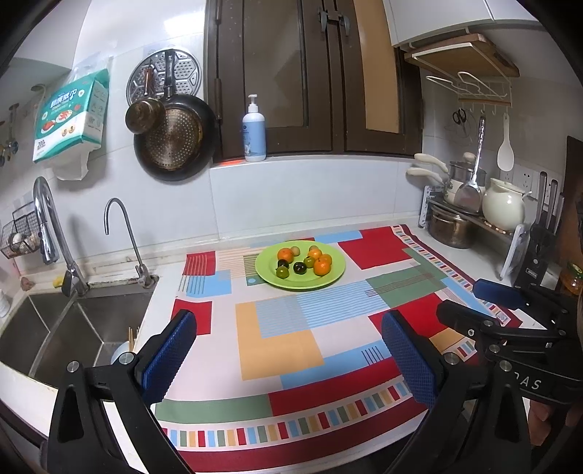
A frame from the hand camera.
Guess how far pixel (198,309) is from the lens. 42.5 cm
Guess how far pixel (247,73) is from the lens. 50.2 cm
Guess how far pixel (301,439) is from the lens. 20.0 cm
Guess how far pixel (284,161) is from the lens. 57.1 cm
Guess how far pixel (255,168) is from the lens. 56.3 cm
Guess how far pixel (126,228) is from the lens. 53.3 cm
